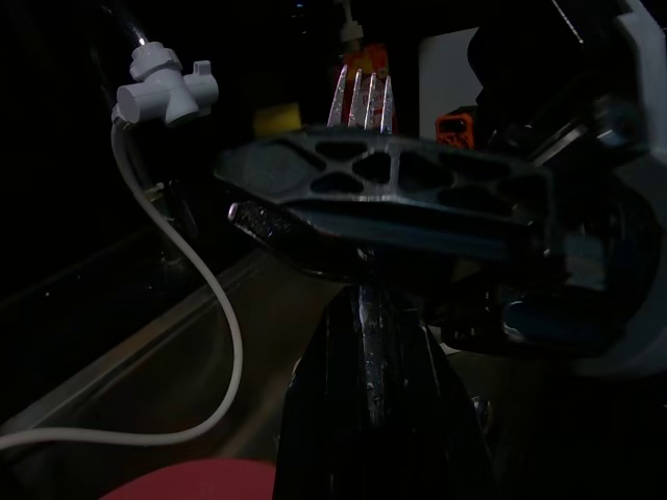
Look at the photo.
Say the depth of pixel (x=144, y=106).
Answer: 29.9 cm
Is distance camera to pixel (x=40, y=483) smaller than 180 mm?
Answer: No
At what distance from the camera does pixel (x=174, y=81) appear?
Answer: 30.6 cm
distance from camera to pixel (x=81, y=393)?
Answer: 39.2 cm
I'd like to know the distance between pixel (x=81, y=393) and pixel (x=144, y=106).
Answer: 27.6 cm
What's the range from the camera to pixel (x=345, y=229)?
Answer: 7.5 cm
